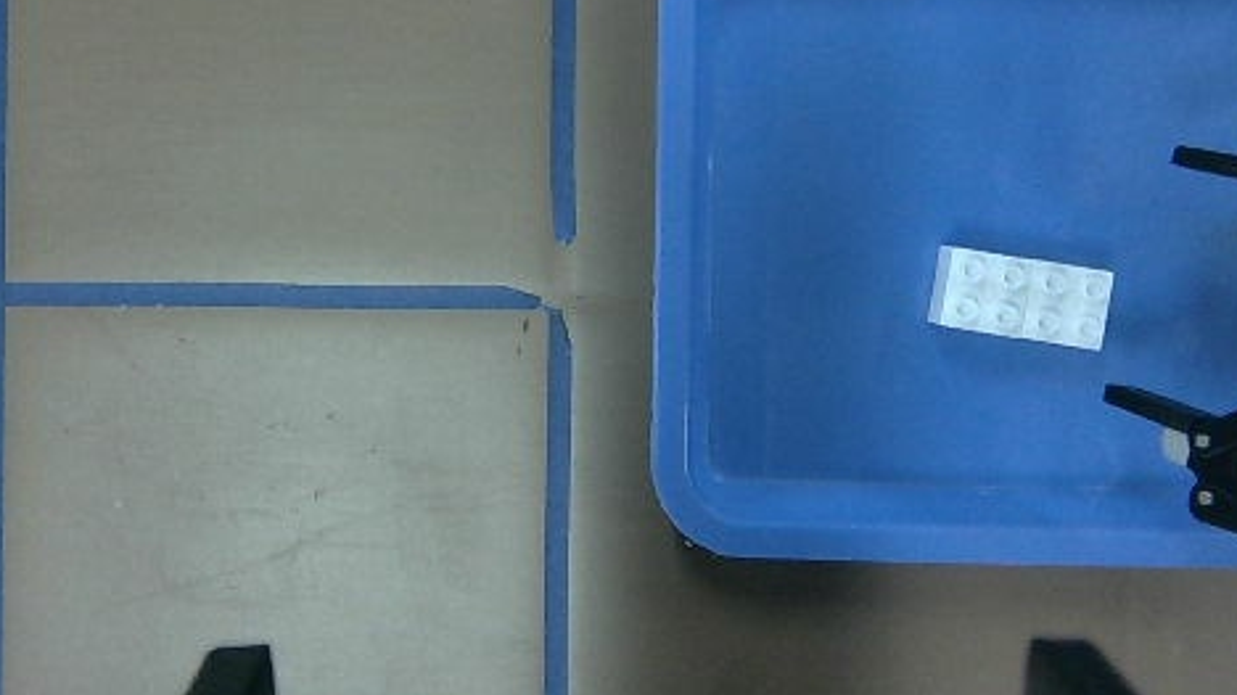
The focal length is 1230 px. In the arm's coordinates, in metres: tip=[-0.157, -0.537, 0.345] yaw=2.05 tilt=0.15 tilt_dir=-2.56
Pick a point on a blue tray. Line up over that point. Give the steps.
Blue tray: pixel (910, 67)
Going straight down, the gripper lands at: (613, 383)
Error right in the picture ≈ 0.125 m
Error up in the picture ≈ 0.129 m
Picture right, in the arm's axes = (cos(yaw), sin(yaw)) = (cos(2.05), sin(2.05)) = (-0.461, 0.887)
Picture up, in the arm's axes = (-sin(yaw), cos(yaw)) = (-0.887, -0.461)
Move = error right × picture right + error up × picture up = 0.125 × (-0.461, 0.887) + 0.129 × (-0.887, -0.461) = (-0.172, 0.051) m
Goal = tip + move = (-0.157, -0.537) + (-0.172, 0.051) = (-0.329, -0.486) m
Distance to move = √((-0.172)² + 0.051²) = 0.179 m
Lined up already (within 0.02 m)? 0.179 ≥ 0.02, so no
